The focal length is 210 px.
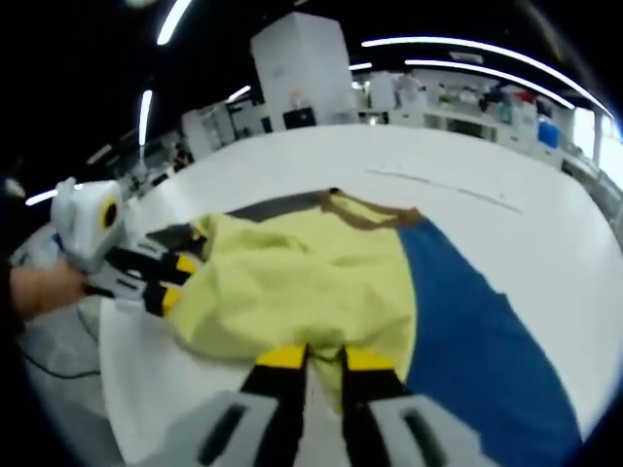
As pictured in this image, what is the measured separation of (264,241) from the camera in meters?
0.21

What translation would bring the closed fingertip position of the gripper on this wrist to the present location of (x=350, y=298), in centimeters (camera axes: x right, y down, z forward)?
(1.1, -2.3, 1.5)

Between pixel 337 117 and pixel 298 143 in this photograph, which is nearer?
pixel 298 143

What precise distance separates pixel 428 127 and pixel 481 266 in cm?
236.0

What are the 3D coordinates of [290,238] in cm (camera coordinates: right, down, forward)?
(-2.9, -1.4, 20.1)

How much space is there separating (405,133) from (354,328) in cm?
75.3

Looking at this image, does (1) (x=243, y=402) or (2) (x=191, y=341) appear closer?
(1) (x=243, y=402)

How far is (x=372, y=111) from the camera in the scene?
1.91m

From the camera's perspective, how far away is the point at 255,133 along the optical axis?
454.6 cm

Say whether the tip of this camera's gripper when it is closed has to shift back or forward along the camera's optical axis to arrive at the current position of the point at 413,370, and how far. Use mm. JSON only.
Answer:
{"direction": "back", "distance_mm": 23}

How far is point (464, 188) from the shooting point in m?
0.26

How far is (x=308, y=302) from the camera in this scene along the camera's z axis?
0.13 metres

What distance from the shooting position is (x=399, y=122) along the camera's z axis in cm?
176.0

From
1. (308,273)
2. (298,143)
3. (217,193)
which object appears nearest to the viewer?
(308,273)

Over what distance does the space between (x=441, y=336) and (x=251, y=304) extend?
13.4cm

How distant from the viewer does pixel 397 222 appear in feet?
0.70

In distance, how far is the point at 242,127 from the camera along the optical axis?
4.45 meters

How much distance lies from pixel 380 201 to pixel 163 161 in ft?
19.47

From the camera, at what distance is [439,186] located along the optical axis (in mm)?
282

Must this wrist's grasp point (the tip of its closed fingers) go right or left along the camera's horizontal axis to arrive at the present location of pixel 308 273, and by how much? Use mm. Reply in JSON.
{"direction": "left", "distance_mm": 20}

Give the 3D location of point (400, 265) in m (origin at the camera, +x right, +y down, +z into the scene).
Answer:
(0.072, 0.011, 0.173)

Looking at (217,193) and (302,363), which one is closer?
(302,363)

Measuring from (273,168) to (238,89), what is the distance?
18.156 feet

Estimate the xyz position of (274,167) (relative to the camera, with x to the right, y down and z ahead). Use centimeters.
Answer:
(-12.3, -22.8, 50.6)

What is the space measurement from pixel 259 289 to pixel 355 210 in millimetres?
163

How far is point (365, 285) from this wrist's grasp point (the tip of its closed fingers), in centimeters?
4.5

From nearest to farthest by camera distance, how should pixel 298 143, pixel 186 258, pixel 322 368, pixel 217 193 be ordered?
pixel 322 368, pixel 186 258, pixel 217 193, pixel 298 143
